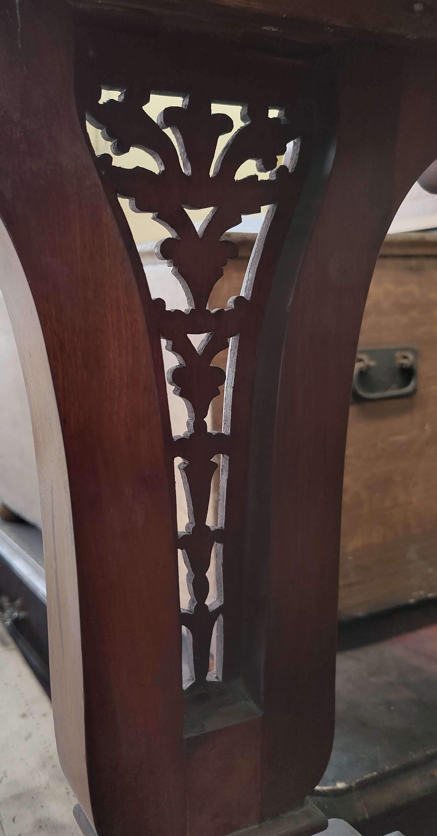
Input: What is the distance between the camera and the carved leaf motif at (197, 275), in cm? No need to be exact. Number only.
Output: 59
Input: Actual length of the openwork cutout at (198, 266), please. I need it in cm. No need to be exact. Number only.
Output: 45
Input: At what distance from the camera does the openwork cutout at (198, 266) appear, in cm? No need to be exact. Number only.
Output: 59
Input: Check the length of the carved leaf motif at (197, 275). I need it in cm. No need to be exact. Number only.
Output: 41
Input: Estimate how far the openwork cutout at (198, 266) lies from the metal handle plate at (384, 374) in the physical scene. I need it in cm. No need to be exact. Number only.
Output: 38
